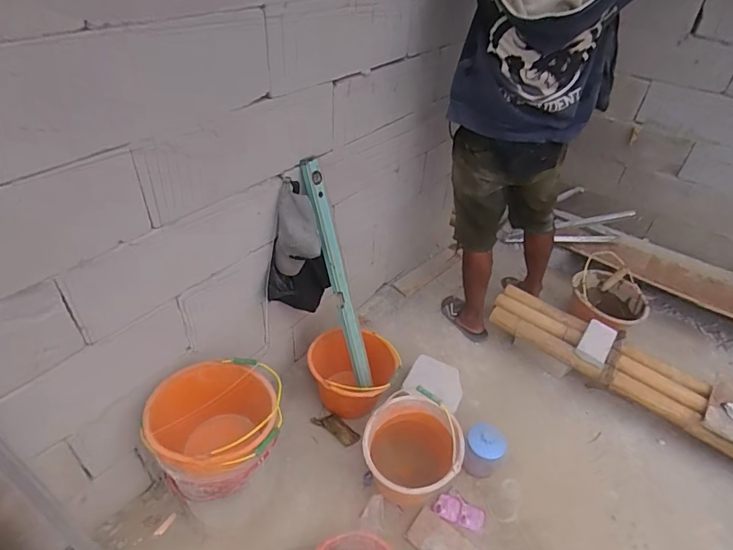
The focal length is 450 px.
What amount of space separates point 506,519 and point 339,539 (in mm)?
576

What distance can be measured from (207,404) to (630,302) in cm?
185.7

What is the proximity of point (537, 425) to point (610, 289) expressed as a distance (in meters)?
0.77

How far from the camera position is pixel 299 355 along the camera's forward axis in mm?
1880

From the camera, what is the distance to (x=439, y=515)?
4.730 feet

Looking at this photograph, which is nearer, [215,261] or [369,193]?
[215,261]

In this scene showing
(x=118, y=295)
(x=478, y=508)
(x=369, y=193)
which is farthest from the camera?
(x=369, y=193)

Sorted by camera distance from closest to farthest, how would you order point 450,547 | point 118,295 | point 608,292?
point 118,295 → point 450,547 → point 608,292

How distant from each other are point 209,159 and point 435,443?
3.931 feet

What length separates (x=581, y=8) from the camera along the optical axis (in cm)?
112.2

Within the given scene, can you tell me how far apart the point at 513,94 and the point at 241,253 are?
960 millimetres

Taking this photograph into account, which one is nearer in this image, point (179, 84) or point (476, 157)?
point (179, 84)

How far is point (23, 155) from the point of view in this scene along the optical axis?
788 millimetres

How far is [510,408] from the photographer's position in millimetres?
1841

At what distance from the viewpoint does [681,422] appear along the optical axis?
163.1 centimetres

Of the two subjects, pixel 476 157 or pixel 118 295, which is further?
pixel 476 157

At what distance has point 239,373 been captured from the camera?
4.068ft

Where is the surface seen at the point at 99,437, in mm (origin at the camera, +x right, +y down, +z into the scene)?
(-721, 438, 1216)

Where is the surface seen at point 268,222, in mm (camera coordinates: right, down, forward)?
(-291, -157, 1337)

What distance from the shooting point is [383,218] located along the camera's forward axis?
1920 mm

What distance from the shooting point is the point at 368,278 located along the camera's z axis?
6.892ft

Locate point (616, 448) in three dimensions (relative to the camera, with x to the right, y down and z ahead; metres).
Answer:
(0.955, 0.661, 1.718)

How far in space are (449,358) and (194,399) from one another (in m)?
1.17
